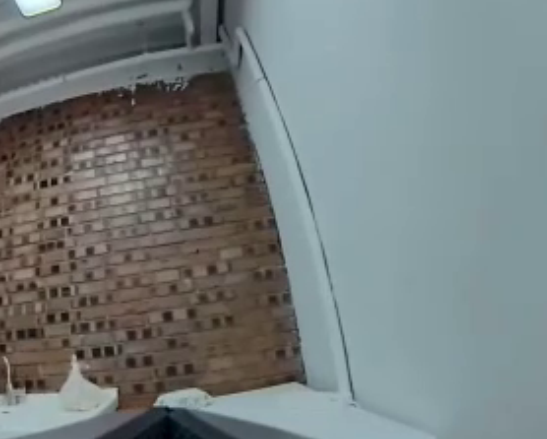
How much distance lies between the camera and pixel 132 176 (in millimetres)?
1385

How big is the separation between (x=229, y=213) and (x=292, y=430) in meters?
0.986

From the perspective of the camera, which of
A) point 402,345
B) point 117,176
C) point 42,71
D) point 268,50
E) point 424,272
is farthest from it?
point 42,71

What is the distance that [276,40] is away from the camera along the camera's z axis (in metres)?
1.088

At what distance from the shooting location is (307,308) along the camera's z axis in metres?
1.194

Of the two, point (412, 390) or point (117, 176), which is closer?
point (412, 390)

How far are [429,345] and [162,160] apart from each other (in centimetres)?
136.2

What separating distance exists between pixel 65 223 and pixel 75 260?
0.210 m

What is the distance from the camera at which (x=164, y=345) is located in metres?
1.148

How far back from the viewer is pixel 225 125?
1.611 meters

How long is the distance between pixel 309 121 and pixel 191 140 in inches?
30.27

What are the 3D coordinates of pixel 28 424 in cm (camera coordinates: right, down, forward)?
(-81.5, 72.4, 64.7)

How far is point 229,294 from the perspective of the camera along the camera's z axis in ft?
4.259

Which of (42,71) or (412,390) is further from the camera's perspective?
(42,71)

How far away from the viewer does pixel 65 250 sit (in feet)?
3.842

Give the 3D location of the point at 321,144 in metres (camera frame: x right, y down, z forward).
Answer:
(0.150, -0.227, 0.942)

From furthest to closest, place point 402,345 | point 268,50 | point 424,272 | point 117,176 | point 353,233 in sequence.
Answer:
point 117,176 > point 268,50 > point 353,233 > point 402,345 > point 424,272

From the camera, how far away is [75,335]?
41.41 inches

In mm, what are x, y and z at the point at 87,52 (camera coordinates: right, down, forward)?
(-1162, -1196, 1642)

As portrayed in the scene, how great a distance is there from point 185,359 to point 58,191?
1.074 meters

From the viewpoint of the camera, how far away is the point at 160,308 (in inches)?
47.18

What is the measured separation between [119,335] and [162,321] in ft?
0.686
